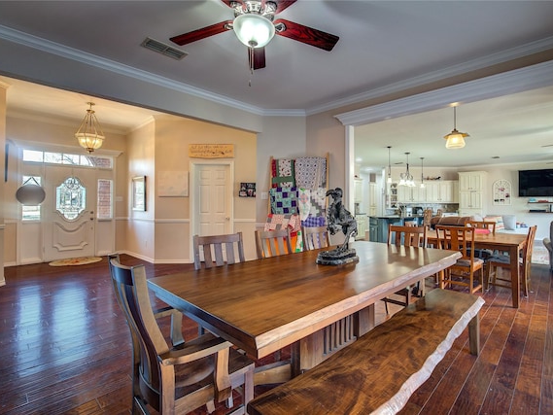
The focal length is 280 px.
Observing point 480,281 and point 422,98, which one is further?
point 480,281

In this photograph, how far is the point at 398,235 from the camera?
293 cm

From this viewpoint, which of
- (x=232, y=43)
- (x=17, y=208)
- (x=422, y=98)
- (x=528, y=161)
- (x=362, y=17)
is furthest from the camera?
(x=528, y=161)

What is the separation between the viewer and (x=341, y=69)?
2958mm

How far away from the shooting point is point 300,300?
1277mm

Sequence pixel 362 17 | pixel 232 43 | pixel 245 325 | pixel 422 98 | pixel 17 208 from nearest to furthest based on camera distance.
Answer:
pixel 245 325 → pixel 362 17 → pixel 232 43 → pixel 422 98 → pixel 17 208

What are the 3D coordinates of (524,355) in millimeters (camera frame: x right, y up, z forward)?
(1978, -1179, 2178)

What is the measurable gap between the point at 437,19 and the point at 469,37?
0.47 m

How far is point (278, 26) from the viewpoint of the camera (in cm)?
185

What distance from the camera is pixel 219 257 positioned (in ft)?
6.96

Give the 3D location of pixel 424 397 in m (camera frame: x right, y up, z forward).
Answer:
(0.93, -1.19, 1.73)

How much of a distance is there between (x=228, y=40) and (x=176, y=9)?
1.61ft

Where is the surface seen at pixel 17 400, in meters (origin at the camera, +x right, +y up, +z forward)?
(-1.61, -1.20, 1.75)

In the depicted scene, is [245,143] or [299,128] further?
[245,143]

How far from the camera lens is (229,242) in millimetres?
2154

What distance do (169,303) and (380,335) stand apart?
3.86 ft

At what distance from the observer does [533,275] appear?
458 centimetres

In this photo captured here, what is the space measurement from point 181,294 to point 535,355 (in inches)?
109

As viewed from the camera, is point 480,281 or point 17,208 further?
point 17,208

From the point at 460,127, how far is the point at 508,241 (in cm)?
250

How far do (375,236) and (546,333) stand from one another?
491 cm

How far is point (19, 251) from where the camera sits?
5.34m

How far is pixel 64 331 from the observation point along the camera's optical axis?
8.72ft
